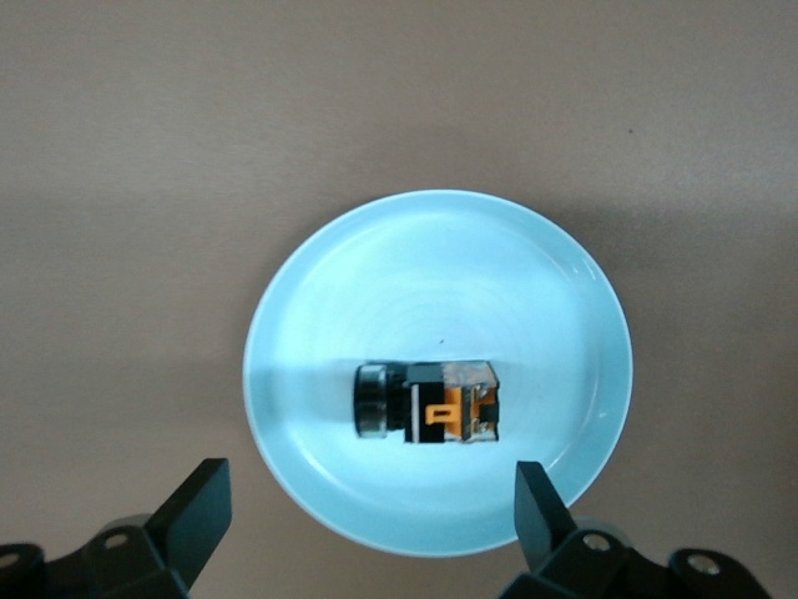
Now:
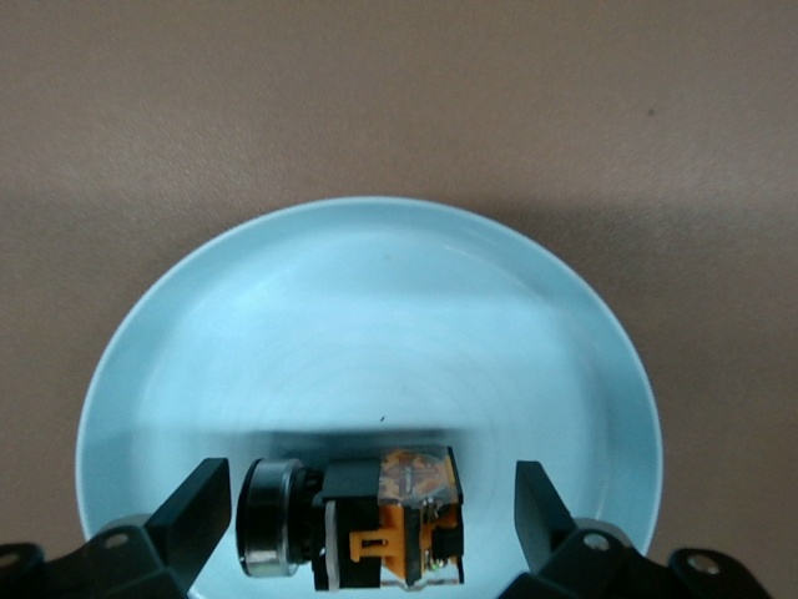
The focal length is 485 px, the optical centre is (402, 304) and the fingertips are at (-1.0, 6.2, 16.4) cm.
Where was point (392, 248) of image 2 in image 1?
[452, 225]
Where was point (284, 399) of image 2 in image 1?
[375, 327]
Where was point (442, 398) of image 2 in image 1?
[483, 328]
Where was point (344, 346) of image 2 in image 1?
[417, 291]
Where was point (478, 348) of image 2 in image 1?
[509, 295]
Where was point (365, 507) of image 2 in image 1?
[436, 389]
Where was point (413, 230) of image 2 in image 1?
[467, 212]
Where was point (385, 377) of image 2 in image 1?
[444, 312]
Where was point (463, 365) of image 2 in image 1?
[499, 306]
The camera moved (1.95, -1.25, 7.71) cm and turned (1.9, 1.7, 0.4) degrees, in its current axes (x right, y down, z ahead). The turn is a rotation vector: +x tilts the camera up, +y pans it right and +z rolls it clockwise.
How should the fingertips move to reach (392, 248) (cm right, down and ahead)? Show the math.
Match in image 1: (452, 225)
Lens distortion: small
Corrected for the turn = (452, 225) rotated by (-1.9, -1.7, -0.4) degrees = (437, 241)
Disparity in x = 437 - 392 = 45 px
Pixels from centre = 437 - 402 = 35 px
Depth = (focal length * move right - pixels from centre * move ahead) / disparity = (485 * 1.95 - 35 * 7.71) / 45 = (945.75 - 269.85) / 45 = 675.9 / 45 = 15.0 cm
Right of the camera = (x - centre x) * depth / focal length = (392 - 402) * 15.0 / 485 = -0.3 cm
Down from the camera = (y - centre y) * depth / focal length = (248 - 304) * 15.0 / 485 = -1.7 cm
Offset = (right, down, depth) - fingertips = (-0.3, -1.7, 15.0) - (-1.0, 6.2, 16.4) = (0.7, -7.9, -1.4) cm
Between the fingers? no
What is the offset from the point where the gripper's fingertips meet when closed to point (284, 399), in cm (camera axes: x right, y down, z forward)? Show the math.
Match in image 1: (375, 327)
Lens distortion: small
Corrected for the turn = (375, 327) rotated by (-1.9, -1.7, -0.4) degrees = (361, 343)
Disparity in x = 361 - 284 = 77 px
Pixels from centre = 361 - 402 = -41 px
Depth = (focal length * move right - pixels from centre * move ahead) / disparity = (485 * 1.95 - (-41) * 7.71) / 77 = (945.75 - (-316.11)) / 77 = 1261.86 / 77 = 16.4 cm
Right of the camera = (x - centre x) * depth / focal length = (284 - 402) * 16.4 / 485 = -4.0 cm
Down from the camera = (y - centre y) * depth / focal length = (399 - 304) * 16.4 / 485 = 3.2 cm
Offset = (right, down, depth) - fingertips = (-4.0, 3.2, 16.4) - (-1.0, 6.2, 16.4) = (-3.0, -3.0, 0.0) cm
Between the fingers? no
